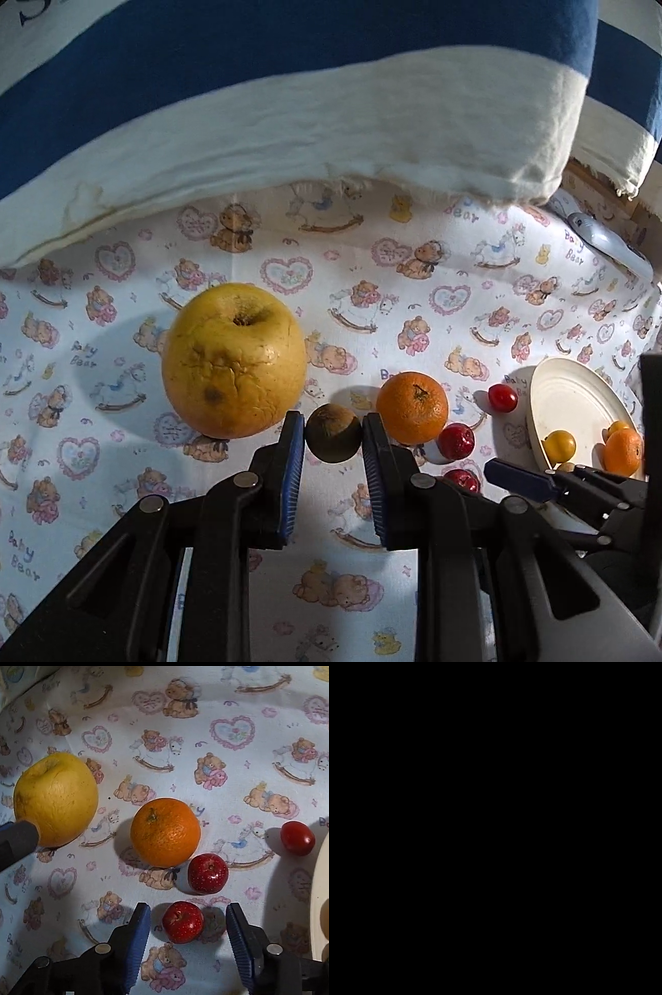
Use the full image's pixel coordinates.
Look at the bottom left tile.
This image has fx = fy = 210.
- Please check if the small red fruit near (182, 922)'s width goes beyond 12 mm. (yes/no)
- yes
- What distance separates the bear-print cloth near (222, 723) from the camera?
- 145 mm or so.
